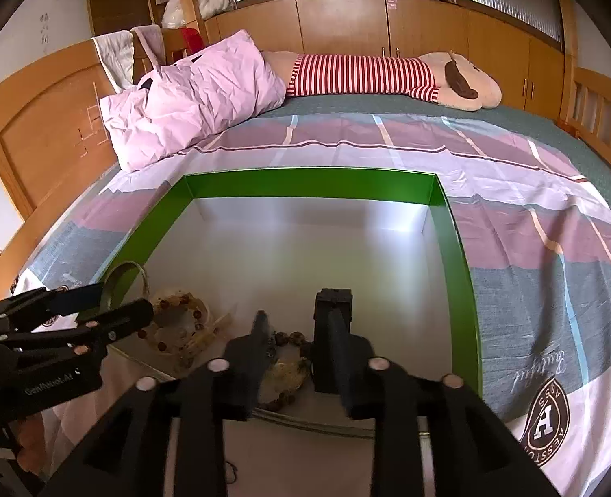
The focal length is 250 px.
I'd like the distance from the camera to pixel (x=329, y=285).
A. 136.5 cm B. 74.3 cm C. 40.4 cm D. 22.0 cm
D.
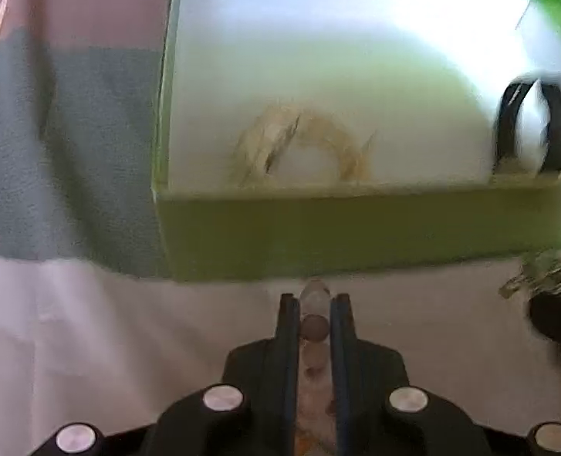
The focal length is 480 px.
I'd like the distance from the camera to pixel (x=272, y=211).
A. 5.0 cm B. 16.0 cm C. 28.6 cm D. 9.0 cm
B.
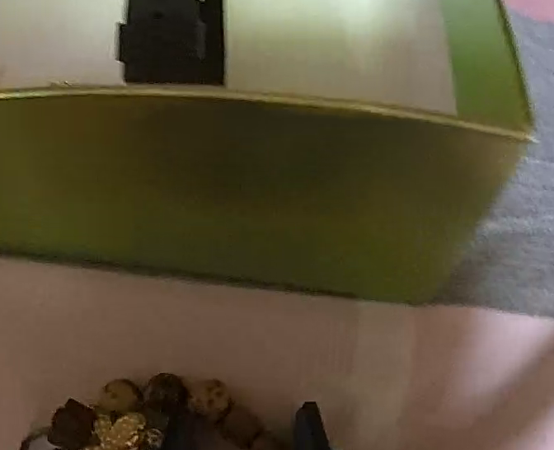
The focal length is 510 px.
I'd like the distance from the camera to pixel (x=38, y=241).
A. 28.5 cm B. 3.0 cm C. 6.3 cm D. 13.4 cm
D.
